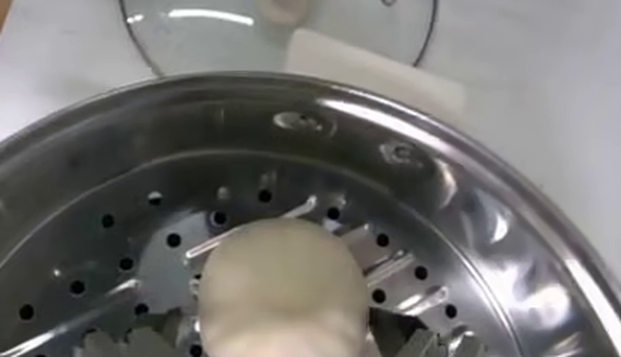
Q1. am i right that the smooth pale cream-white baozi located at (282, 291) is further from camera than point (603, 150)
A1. no

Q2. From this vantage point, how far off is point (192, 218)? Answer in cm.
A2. Roughly 23.8 cm from the viewpoint.

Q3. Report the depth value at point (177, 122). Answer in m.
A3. Depth: 0.204 m.

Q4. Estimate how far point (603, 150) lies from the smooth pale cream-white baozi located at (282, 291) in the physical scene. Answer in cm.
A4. Best guess: 36.5 cm.

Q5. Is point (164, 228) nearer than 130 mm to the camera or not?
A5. no

